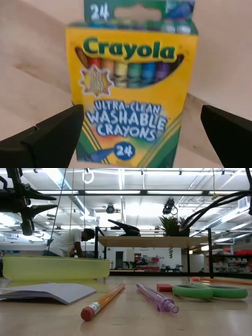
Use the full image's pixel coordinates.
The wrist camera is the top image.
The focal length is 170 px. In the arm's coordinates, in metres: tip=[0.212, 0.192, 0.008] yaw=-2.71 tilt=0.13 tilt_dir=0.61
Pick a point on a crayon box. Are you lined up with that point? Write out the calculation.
Crayon box: pixel (133, 86)
Where the gripper would land: (148, 105)
Offset right in the picture ≈ -0.011 m
Offset up in the picture ≈ 0.013 m
Picture right, in the arm's axes = (cos(yaw), sin(yaw)) = (cos(-2.71), sin(-2.71)) = (-0.908, -0.418)
Picture up, in the arm's axes = (-sin(yaw), cos(yaw)) = (0.418, -0.908)
Move = offset right × picture right + offset up × picture up = -0.011 × (-0.908, -0.418) + 0.013 × (0.418, -0.908) = (0.015, -0.007) m
Target = tip + move = (0.212, 0.192) + (0.015, -0.007) = (0.227, 0.185) m
Length of the move = √(0.015² + (-0.007)²) = 0.017 m
Lined up (within 0.02 m)? 0.017 < 0.02, so yes
